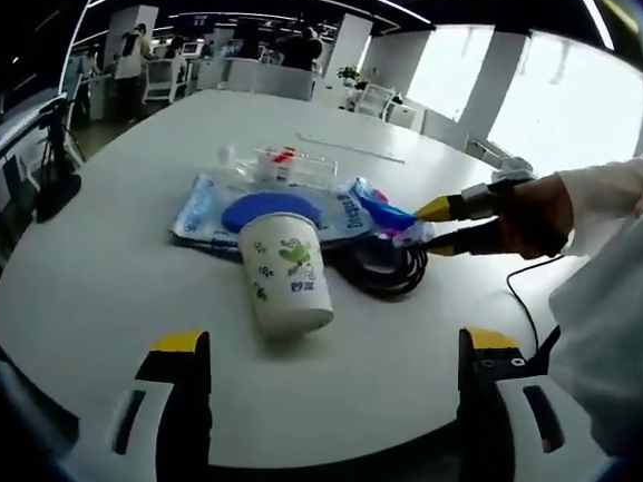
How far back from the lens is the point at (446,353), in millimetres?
192
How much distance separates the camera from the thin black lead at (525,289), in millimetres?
305
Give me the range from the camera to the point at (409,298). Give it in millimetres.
238
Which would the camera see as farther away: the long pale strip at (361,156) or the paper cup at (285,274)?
long pale strip
